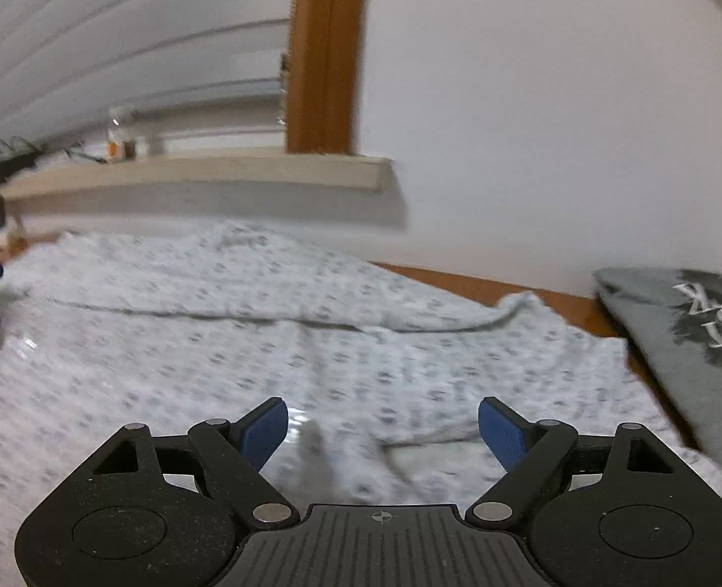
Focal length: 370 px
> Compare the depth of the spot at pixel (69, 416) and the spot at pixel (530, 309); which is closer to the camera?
The spot at pixel (69, 416).
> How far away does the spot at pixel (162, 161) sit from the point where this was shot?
39.4 cm.
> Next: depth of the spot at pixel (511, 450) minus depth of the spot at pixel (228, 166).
-27.2 cm.
